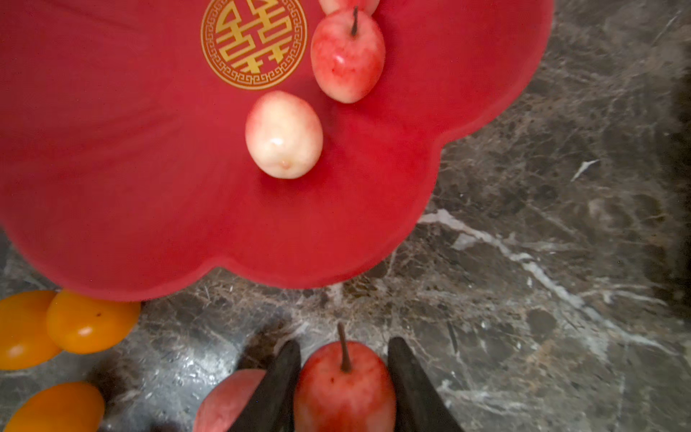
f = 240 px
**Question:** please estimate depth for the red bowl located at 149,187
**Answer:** 11.3 cm

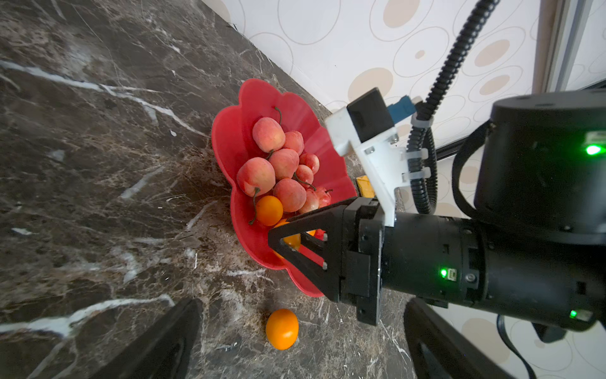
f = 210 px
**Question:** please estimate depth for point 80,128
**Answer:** 16.1 cm

